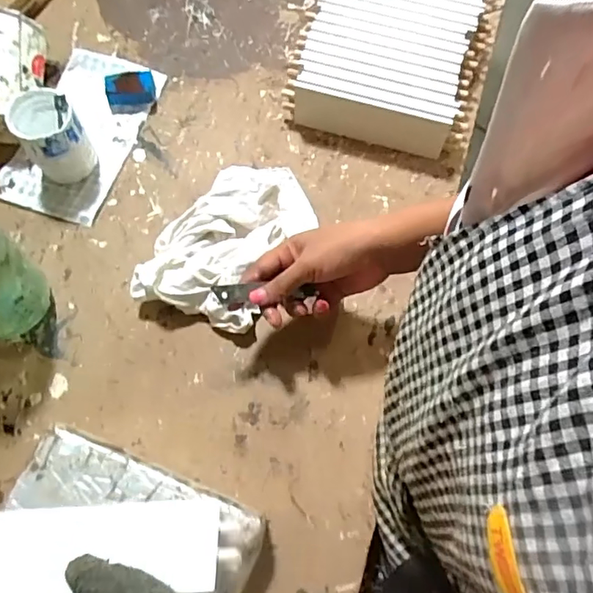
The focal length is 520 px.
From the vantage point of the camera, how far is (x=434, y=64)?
0.59 meters

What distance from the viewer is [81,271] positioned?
1.878ft

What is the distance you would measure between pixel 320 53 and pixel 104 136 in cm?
27.6

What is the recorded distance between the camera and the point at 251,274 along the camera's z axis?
0.47 metres

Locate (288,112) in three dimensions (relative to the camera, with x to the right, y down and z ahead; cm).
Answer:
(-0.9, -22.5, 63.4)

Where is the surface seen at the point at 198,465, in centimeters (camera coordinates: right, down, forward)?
(-9.3, 16.0, 49.2)

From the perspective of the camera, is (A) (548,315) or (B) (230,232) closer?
(A) (548,315)

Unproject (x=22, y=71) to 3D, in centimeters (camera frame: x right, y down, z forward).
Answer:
(-31.6, -25.9, 59.7)

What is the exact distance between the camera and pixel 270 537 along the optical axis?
47.1cm

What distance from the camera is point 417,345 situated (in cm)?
34.2

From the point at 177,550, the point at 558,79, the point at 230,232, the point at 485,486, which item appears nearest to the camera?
the point at 558,79

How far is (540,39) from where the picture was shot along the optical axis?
20.9 centimetres

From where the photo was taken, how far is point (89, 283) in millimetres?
567

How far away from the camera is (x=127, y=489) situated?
0.43 metres

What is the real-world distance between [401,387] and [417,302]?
2.55 inches

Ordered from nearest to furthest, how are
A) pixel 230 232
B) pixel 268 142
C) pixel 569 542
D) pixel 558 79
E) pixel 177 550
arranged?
pixel 569 542, pixel 558 79, pixel 177 550, pixel 230 232, pixel 268 142

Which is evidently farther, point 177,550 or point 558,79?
point 177,550

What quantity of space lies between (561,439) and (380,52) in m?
0.52

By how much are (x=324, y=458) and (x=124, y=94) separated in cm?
48.1

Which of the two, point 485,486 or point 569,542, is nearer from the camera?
point 569,542

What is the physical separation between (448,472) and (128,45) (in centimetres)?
67.1

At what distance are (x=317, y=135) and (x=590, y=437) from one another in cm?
50.8

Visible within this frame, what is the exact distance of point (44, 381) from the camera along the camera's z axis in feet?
1.72
